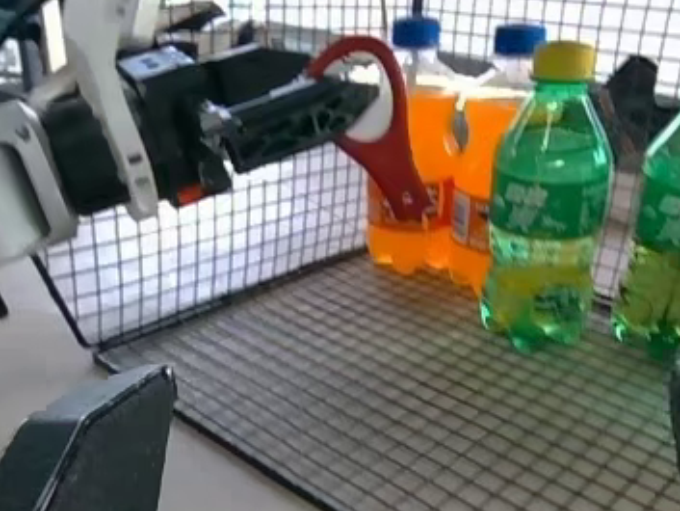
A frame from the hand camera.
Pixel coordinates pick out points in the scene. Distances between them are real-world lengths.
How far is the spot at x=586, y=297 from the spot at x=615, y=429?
8.3 centimetres
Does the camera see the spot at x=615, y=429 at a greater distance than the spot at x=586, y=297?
no
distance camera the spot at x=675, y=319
38.4 centimetres
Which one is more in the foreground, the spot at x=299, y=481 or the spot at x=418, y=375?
the spot at x=299, y=481
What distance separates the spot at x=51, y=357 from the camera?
39.9 centimetres
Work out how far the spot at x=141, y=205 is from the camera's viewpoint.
31.7 centimetres
